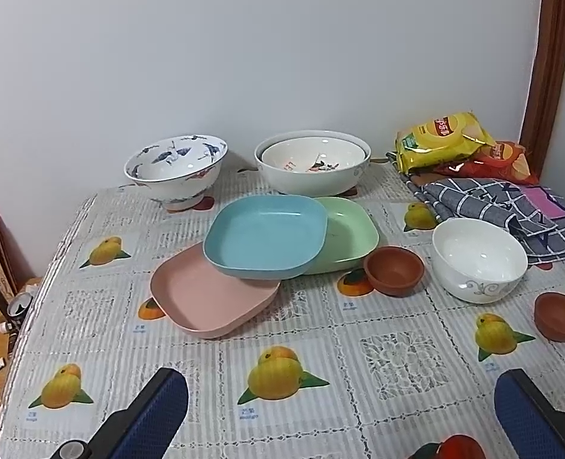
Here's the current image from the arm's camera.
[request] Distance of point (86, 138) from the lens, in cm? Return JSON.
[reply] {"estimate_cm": 66}
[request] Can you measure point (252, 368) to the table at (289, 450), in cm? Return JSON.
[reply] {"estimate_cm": 10}
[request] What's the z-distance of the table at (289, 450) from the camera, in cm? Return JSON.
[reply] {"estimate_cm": 27}
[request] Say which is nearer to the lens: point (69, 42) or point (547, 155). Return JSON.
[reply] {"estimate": "point (69, 42)"}
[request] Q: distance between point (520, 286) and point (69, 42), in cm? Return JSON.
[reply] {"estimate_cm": 86}
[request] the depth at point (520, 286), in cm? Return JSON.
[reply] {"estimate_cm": 41}
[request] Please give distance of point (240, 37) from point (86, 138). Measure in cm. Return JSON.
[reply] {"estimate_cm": 36}
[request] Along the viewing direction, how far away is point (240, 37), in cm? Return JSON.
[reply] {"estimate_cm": 60}
